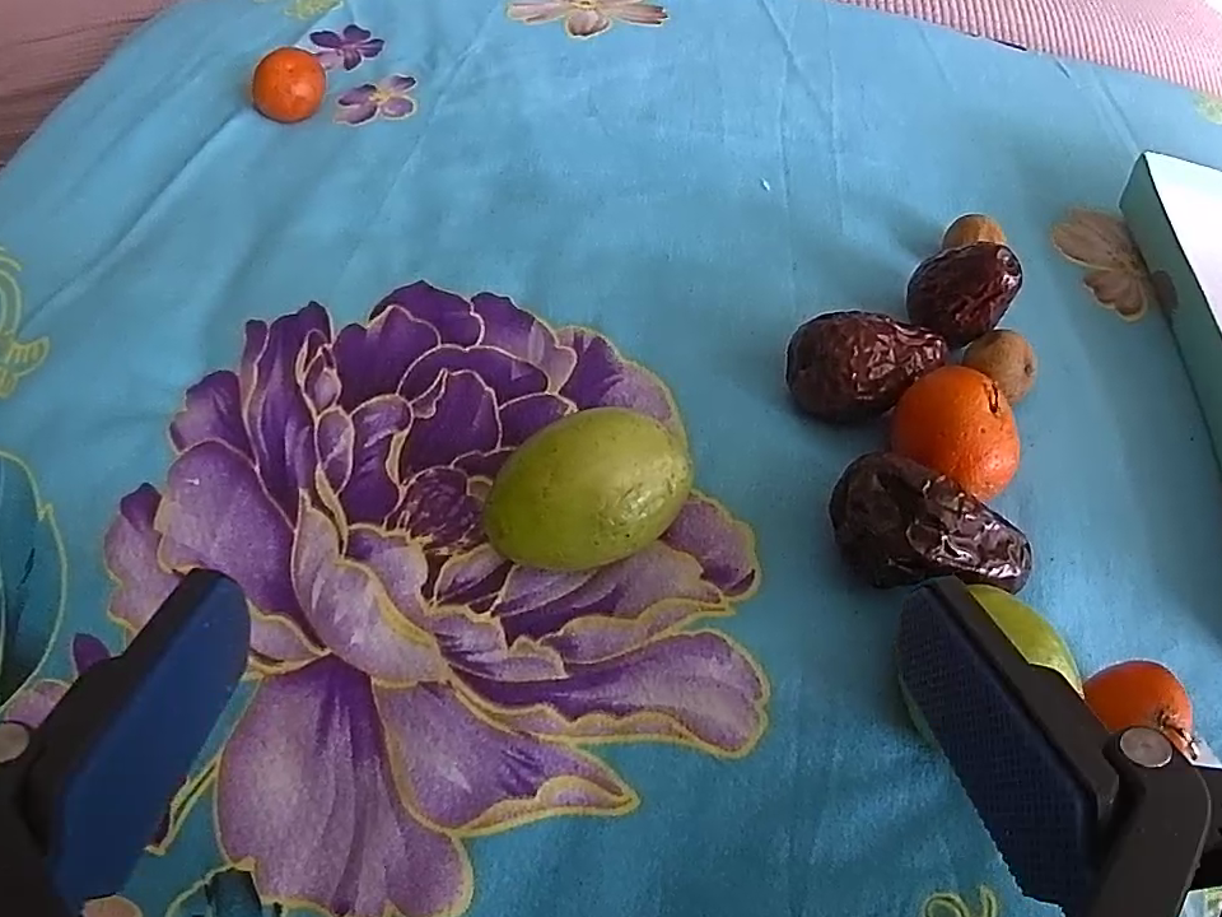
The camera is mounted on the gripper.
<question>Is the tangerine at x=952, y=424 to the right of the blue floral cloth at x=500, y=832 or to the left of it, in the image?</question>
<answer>Right.</answer>
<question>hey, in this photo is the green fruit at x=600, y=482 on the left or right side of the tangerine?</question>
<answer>Left.</answer>
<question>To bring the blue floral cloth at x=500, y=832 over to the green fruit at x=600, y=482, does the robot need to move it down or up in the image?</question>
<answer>Up.</answer>
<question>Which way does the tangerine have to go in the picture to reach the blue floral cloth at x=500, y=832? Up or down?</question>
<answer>Down.</answer>
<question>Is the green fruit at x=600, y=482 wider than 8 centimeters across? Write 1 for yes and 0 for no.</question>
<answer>0</answer>
